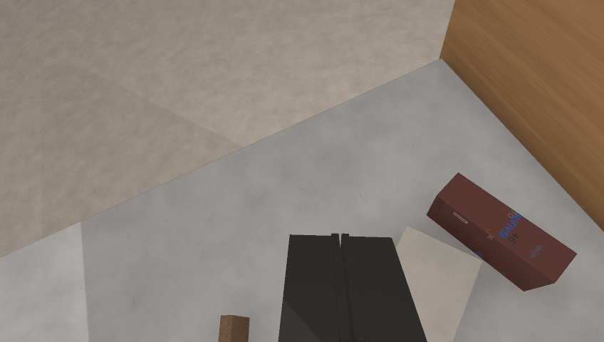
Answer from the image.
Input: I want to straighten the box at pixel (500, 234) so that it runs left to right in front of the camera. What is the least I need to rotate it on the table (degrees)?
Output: 47
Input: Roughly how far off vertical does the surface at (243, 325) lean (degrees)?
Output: 0
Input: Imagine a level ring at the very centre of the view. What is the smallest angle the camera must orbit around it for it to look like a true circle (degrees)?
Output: 28
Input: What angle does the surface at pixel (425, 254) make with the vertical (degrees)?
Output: 90
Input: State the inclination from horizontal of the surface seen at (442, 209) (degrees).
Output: 90
